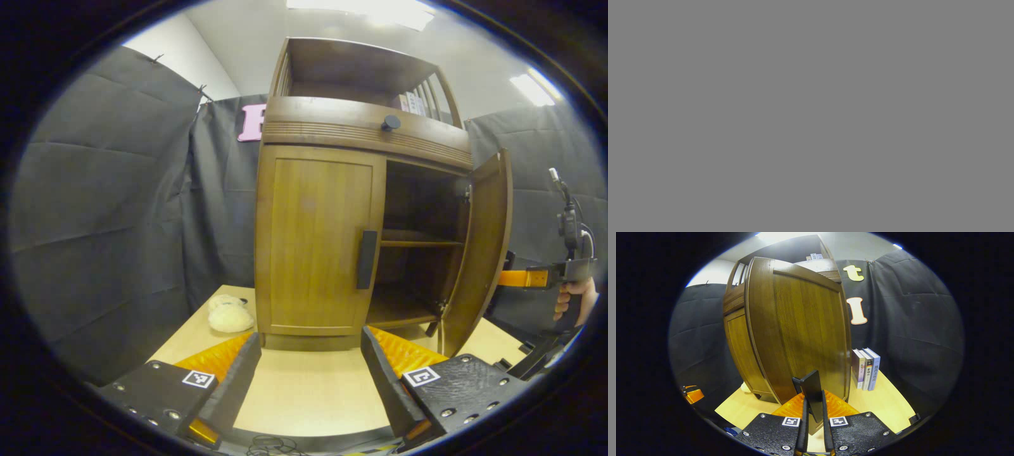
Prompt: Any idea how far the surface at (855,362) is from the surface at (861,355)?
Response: around 3.1in

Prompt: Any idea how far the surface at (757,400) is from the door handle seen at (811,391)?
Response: around 25.0in

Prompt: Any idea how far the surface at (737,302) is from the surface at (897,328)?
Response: around 38.9in

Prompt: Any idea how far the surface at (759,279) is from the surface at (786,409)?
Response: around 7.3in

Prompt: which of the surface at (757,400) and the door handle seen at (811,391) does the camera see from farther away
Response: the surface at (757,400)

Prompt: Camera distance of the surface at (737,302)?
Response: around 11.2in

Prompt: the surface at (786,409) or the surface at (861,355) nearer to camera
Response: the surface at (786,409)

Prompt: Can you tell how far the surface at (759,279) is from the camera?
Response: around 3.5in

